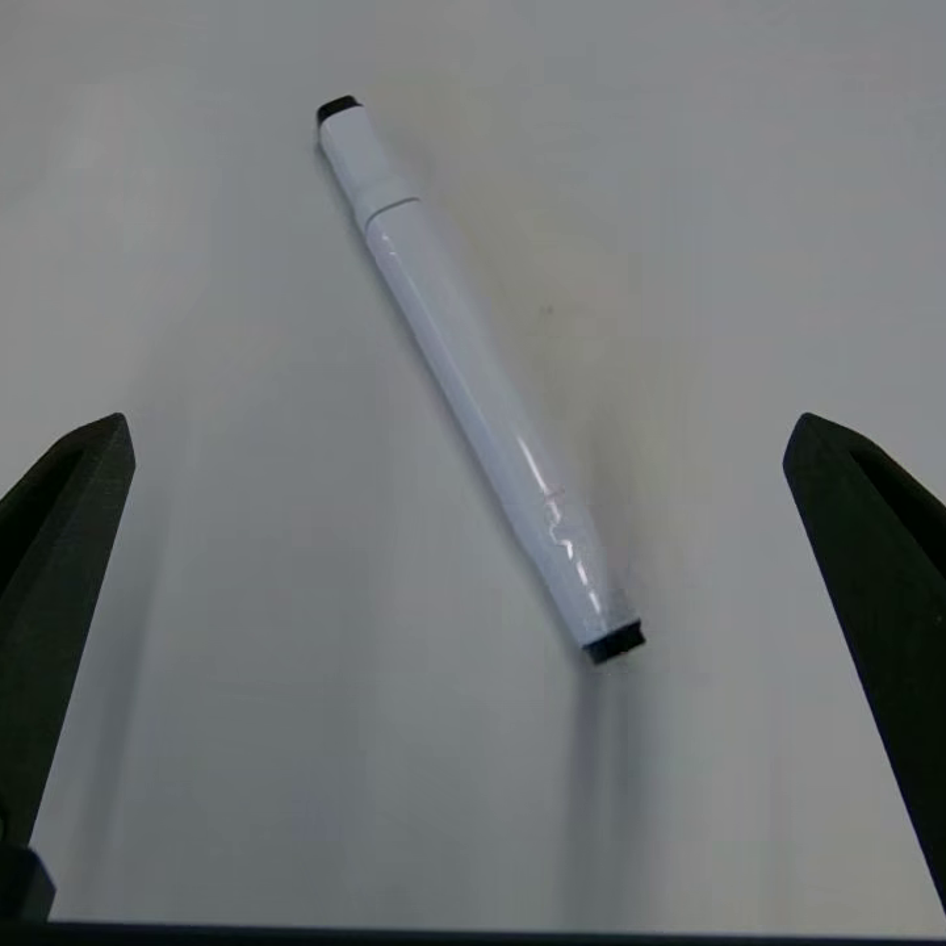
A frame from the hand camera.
<question>From this photo, how wide is the marker?</question>
<answer>1.7 centimeters.</answer>
<question>Longest visible extent of the marker?
1) 16.0 centimeters
2) 10.7 centimeters</question>
<answer>1)</answer>
<question>Please report the distance between the lens and the marker.
1) 11.7 centimeters
2) 20.7 centimeters</question>
<answer>2)</answer>
